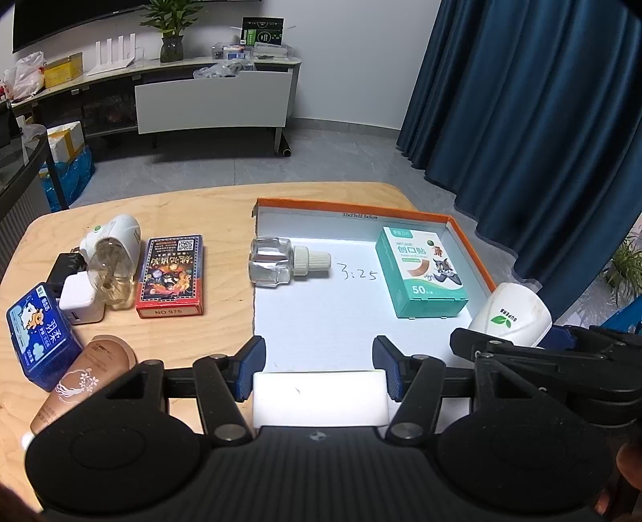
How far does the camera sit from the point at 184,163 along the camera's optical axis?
1136mm

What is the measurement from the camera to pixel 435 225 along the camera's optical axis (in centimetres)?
33.5

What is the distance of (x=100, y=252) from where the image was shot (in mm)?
215

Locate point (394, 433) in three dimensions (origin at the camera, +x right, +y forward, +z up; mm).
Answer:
(17, 60, -36)

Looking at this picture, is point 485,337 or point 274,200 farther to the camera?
point 274,200

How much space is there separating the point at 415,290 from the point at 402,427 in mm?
210

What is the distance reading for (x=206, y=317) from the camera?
244 mm

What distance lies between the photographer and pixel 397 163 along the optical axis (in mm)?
1479

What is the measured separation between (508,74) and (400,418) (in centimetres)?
134.5

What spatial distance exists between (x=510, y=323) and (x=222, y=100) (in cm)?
114.7

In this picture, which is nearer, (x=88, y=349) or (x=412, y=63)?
(x=88, y=349)

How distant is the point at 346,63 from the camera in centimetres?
130.1

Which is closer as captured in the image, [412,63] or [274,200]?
[274,200]

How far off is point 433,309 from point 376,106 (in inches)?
64.34

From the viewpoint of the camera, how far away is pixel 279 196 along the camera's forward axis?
389mm

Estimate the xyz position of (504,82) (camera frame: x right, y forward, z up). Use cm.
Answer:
(74.4, 85.6, 77.8)

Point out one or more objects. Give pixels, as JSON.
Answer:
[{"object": "clear refill bottle", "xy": [277, 261]}]

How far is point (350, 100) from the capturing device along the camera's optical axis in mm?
1478
